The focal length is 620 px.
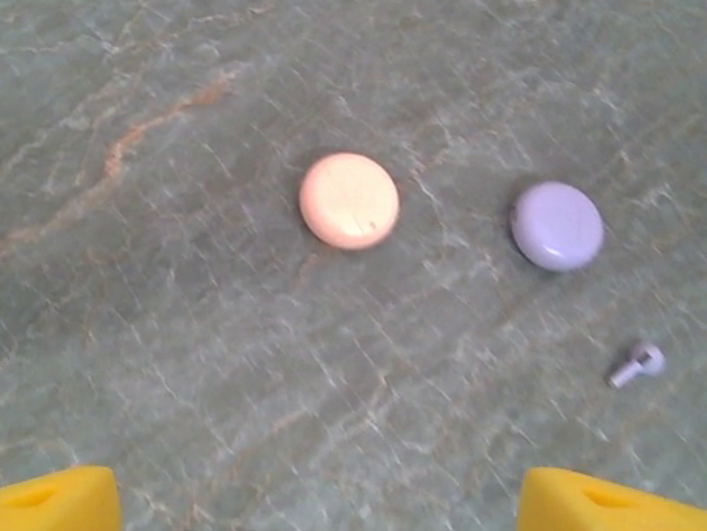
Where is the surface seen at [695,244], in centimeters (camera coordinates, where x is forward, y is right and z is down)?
(37.7, 20.2, -1.2)

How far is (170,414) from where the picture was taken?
0.261 meters

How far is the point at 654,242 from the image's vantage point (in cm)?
36.8

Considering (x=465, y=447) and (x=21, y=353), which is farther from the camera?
(x=465, y=447)

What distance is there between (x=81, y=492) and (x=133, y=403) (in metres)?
0.191

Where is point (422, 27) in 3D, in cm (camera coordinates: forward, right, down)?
(37.4, 4.1, -14.4)

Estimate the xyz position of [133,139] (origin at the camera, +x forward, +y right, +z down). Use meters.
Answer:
(0.298, -0.110, -0.063)

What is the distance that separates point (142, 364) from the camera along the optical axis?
26.5 cm

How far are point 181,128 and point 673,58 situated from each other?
0.331 meters

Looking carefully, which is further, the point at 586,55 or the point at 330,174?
the point at 586,55

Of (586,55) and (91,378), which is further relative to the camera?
(586,55)

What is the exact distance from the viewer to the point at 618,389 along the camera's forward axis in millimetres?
329

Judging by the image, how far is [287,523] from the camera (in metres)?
0.261

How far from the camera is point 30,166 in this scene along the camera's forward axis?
0.916 ft

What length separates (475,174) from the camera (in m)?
0.349

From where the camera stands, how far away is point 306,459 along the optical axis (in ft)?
0.892

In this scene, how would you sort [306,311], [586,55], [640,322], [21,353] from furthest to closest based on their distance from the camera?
1. [586,55]
2. [640,322]
3. [306,311]
4. [21,353]

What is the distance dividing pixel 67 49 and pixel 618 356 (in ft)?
1.083

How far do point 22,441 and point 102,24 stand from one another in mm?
213

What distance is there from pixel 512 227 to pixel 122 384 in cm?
21.2

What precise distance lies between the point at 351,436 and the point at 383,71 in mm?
205

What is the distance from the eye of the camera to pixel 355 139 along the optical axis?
33.4cm

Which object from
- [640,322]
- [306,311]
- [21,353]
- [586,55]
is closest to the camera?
[21,353]
